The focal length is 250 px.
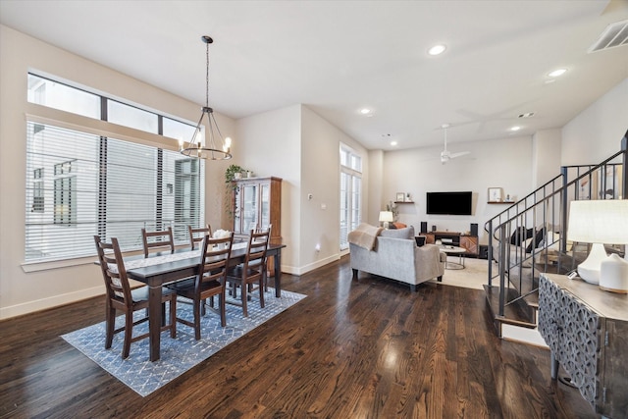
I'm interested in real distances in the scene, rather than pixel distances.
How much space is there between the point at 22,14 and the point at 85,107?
1.11 m

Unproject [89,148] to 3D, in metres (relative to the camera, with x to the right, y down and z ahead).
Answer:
(-3.16, -0.86, 3.54)

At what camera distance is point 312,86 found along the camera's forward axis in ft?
13.5

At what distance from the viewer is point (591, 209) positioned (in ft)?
5.55

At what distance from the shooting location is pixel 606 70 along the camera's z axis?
3.47m

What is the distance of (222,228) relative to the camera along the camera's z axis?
17.8ft

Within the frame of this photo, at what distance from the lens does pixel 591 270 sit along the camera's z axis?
1.81 meters

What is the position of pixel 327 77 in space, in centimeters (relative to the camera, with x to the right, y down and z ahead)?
(20, -201, 381)

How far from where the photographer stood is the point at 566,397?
176 cm

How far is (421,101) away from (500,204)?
14.5ft

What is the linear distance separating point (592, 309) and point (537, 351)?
4.38ft

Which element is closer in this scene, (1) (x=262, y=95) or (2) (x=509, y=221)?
(2) (x=509, y=221)

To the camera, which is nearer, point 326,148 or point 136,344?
point 136,344

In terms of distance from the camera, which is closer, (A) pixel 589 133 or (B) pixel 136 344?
(B) pixel 136 344

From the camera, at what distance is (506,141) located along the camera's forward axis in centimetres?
695

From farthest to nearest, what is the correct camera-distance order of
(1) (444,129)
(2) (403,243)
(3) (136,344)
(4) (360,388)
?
(1) (444,129) → (2) (403,243) → (3) (136,344) → (4) (360,388)

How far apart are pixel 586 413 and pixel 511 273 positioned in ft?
7.86

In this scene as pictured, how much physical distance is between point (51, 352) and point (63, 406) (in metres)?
0.90

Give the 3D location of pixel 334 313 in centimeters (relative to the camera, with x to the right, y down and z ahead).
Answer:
(25, 130, 314)

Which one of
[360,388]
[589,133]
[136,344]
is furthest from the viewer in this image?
[589,133]

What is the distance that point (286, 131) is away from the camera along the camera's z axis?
4992 millimetres

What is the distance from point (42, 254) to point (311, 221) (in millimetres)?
3963

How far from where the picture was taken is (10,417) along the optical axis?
5.09 ft
